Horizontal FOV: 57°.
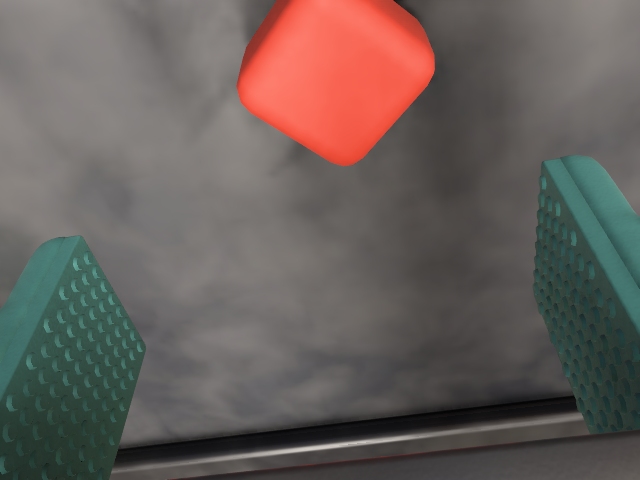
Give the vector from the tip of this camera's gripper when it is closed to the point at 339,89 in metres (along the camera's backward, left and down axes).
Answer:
(-0.029, -0.006, -0.047)

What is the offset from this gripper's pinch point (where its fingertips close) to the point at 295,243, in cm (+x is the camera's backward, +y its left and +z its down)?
(-11.0, 1.0, -0.4)

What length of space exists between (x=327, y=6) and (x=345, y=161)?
0.046 metres

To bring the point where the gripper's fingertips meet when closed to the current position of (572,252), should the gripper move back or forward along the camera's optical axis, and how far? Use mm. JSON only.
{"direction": "back", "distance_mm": 29}

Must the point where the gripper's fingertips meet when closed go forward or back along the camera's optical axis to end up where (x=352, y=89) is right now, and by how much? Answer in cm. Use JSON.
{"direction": "forward", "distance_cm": 2.9}

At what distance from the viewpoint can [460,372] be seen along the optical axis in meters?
0.296

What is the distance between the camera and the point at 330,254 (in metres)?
0.245

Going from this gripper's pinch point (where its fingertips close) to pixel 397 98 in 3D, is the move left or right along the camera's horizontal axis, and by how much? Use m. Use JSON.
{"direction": "right", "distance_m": 0.022}

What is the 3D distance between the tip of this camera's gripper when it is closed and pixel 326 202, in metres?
0.099

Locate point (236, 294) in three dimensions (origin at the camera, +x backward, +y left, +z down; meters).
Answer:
(-0.260, 0.037, 0.024)

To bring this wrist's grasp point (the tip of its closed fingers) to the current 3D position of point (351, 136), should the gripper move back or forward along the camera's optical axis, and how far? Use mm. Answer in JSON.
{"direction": "forward", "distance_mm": 39}

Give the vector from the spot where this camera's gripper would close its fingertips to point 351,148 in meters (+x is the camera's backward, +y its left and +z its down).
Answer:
(-0.041, -0.010, -0.033)

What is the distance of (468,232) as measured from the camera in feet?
0.781

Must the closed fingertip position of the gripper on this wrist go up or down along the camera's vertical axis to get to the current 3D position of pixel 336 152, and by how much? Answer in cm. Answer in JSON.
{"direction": "up", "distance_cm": 3.2}

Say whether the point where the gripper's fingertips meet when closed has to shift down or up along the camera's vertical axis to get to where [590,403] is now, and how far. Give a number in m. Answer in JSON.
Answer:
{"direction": "down", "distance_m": 0.023}

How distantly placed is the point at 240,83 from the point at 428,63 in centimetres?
5.2

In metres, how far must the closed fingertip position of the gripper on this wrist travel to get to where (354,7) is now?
0.068

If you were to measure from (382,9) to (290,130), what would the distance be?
0.041 metres

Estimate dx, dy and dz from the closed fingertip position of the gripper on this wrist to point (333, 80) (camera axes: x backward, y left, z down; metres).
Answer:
(-0.028, -0.004, -0.049)

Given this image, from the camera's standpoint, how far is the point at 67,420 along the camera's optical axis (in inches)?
4.31
